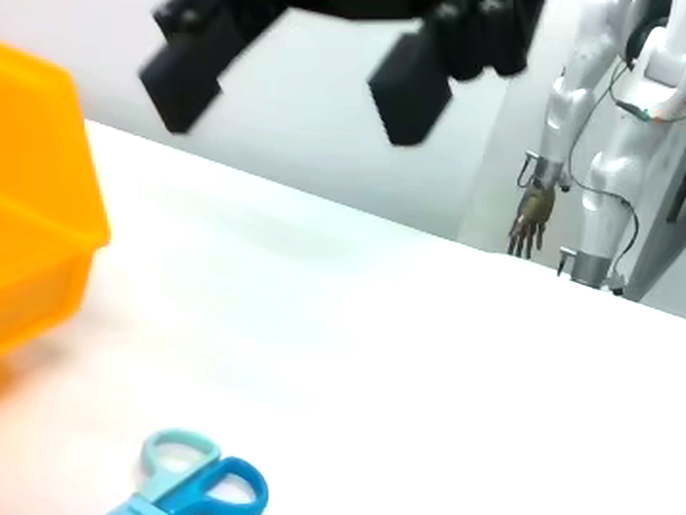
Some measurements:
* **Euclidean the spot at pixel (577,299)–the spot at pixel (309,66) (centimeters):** 25.0
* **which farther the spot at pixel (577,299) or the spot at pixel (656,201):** spot at pixel (656,201)
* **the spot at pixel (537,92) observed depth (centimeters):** 254.6
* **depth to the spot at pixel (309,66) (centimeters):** 83.2
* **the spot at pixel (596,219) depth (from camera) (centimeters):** 187.7
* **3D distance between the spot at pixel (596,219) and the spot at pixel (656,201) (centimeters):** 18.2
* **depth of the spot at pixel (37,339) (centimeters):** 52.2
